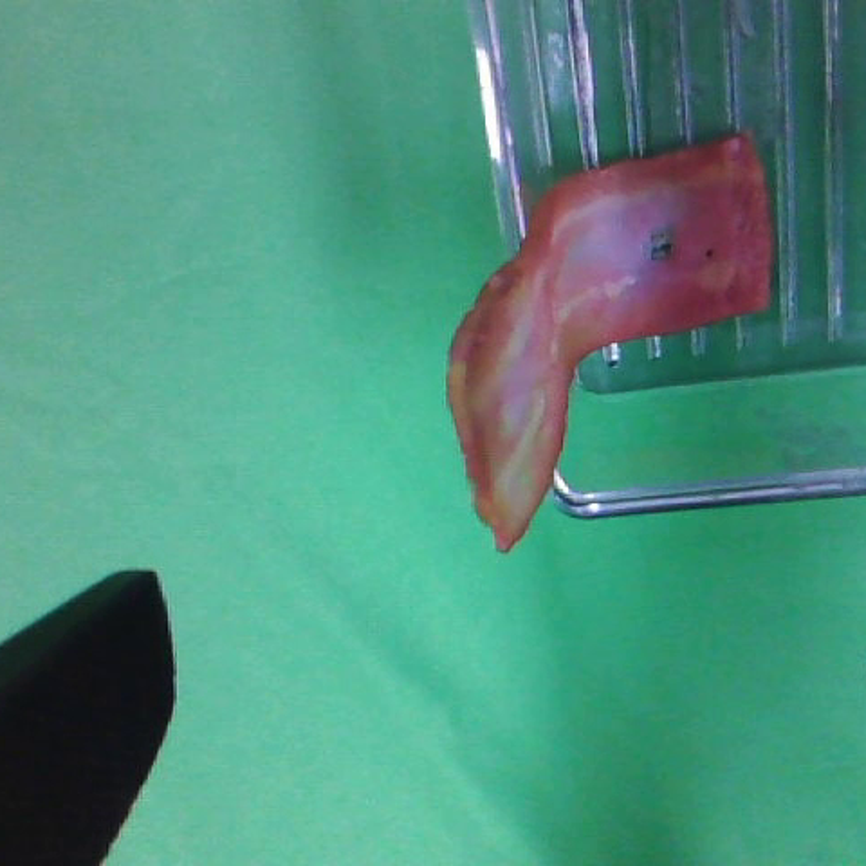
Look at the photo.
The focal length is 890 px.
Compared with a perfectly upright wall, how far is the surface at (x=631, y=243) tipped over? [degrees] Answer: 86
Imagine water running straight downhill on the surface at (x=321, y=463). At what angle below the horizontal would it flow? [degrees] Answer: 0
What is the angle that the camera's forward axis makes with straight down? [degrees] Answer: 26
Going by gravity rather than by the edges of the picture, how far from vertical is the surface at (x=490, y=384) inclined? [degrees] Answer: 19
